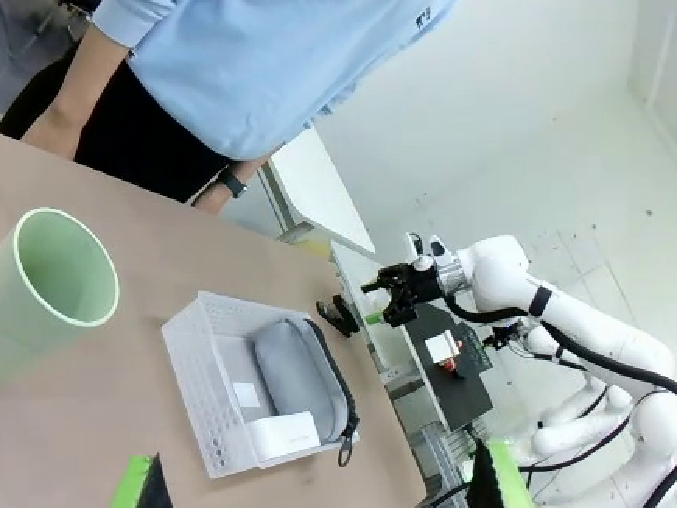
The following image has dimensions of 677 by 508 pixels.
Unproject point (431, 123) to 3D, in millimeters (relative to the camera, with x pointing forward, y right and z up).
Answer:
(2854, 490, 673)

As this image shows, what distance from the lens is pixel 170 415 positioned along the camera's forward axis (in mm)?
583

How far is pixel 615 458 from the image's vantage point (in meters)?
2.64

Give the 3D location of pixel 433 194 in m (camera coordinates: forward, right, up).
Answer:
(3.627, 0.620, 0.391)

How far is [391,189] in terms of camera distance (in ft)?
10.86

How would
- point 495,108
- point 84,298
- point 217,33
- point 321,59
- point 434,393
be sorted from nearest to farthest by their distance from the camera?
1. point 84,298
2. point 217,33
3. point 321,59
4. point 434,393
5. point 495,108

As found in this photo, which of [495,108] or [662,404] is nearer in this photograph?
[662,404]

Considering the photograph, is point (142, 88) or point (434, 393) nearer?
point (142, 88)

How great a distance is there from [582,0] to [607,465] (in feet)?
7.74

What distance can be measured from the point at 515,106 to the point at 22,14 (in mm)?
2642

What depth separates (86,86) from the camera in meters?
0.65

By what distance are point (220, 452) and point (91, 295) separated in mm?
286

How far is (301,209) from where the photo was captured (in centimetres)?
136.1

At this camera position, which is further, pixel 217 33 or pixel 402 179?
pixel 402 179

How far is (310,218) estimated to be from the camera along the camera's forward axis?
138.9 centimetres

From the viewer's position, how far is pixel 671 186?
301.0 cm

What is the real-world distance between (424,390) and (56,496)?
1826mm

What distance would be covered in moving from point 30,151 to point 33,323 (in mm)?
366

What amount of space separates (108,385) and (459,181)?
331.1 centimetres

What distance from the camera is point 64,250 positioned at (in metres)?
0.37

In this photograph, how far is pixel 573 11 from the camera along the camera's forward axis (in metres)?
2.47

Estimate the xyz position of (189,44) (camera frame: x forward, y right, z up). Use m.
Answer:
(0.712, -0.196, 0.287)

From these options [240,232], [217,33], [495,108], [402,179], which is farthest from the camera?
[402,179]
